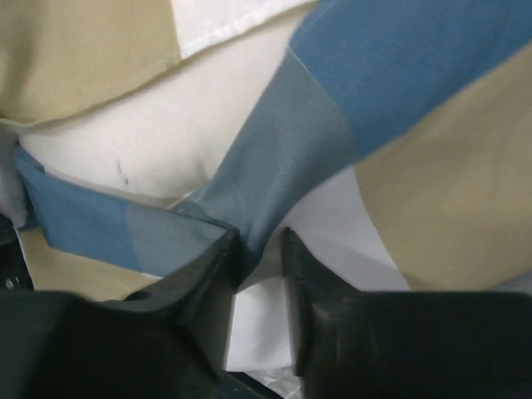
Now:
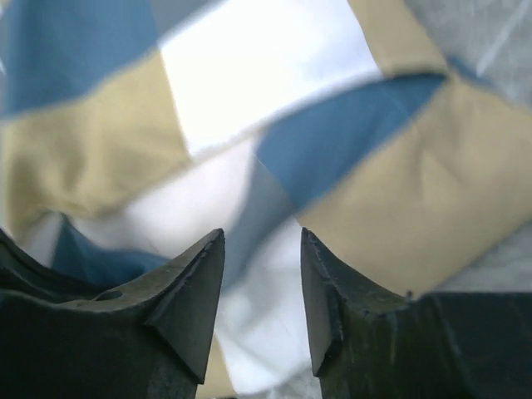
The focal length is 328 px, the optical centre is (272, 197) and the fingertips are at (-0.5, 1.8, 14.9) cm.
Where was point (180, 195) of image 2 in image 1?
[168, 109]
